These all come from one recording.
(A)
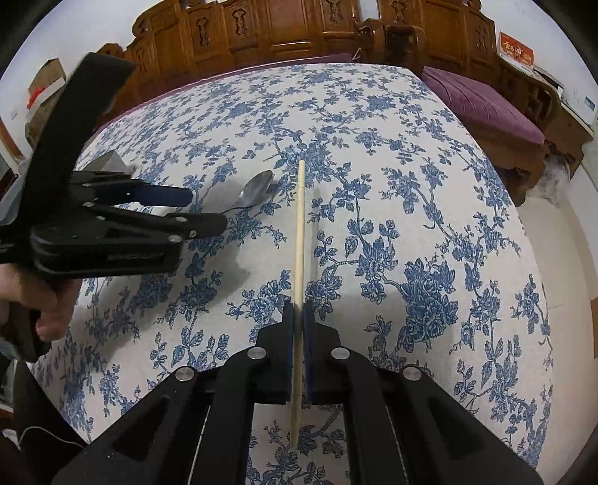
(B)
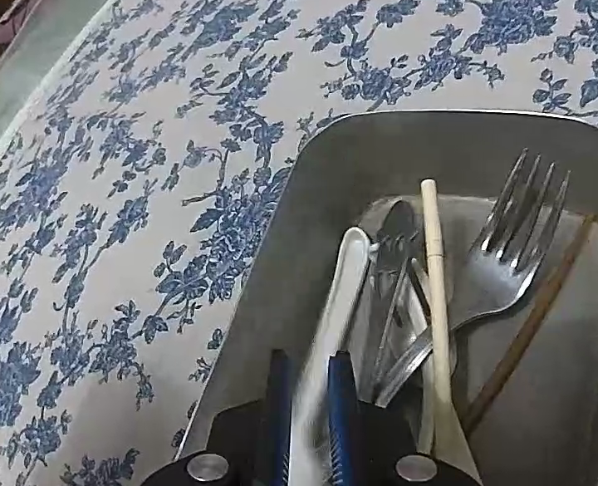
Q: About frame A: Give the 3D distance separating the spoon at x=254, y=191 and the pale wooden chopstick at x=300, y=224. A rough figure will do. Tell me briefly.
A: Close to 7 centimetres.
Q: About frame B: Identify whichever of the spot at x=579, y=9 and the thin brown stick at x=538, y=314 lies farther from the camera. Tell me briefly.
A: The spot at x=579, y=9, it's more distant.
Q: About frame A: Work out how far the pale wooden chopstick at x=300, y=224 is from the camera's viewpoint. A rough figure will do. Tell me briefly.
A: 15 centimetres.
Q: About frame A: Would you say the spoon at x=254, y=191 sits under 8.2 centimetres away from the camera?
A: nope
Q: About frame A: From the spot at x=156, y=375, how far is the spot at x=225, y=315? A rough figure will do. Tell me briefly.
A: Straight line: 8 centimetres.
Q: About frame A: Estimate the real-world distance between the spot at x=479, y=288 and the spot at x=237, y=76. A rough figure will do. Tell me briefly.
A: About 68 centimetres apart.
